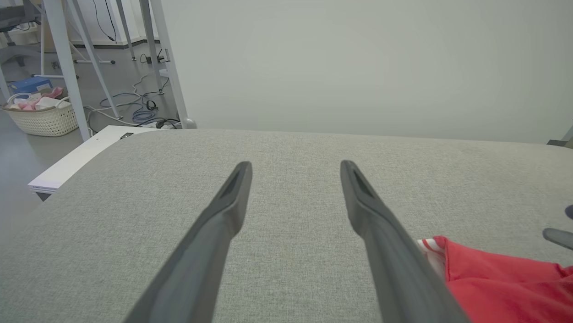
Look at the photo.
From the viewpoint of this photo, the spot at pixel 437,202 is 12 inches away.
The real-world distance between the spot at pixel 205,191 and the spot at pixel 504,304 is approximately 13 inches.
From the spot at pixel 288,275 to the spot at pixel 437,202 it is 9 inches.
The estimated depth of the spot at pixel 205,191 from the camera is 12 inches.
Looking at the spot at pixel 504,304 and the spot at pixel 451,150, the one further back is the spot at pixel 451,150.
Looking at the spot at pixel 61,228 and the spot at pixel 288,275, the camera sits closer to the spot at pixel 288,275.
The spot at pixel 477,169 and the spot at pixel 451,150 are 3 inches apart.
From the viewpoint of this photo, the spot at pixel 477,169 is 15 inches away.
